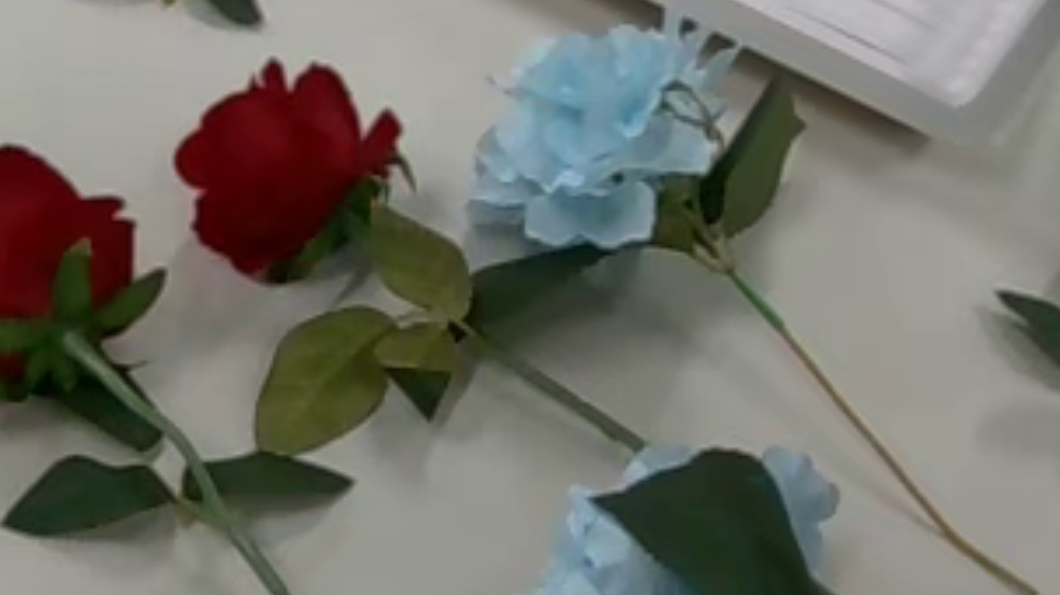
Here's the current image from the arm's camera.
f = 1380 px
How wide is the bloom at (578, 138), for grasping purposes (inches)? About 3.1 inches
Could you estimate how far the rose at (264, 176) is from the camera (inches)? About 20.2 inches
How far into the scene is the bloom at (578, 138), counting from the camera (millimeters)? About 513 millimeters
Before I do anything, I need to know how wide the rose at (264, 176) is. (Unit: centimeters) About 6.4 centimeters
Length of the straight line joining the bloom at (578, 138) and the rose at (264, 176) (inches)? About 4.7 inches
